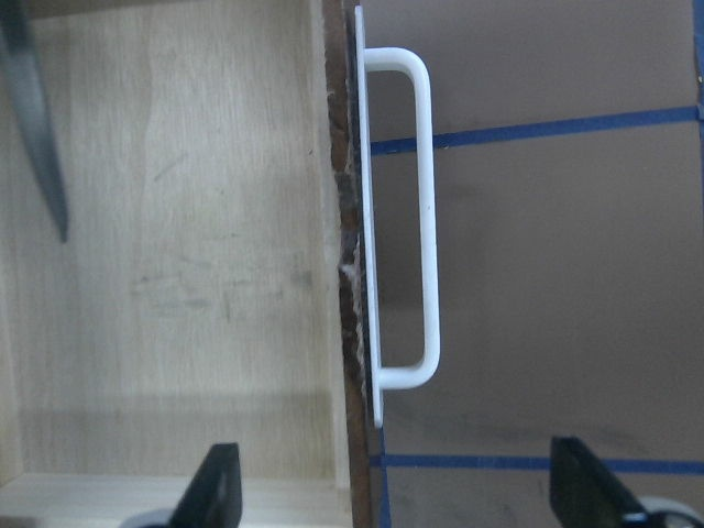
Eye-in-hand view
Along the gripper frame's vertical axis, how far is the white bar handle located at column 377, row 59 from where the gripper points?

Up: 5.8 in.

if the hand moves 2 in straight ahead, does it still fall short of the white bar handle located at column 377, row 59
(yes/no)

Yes.

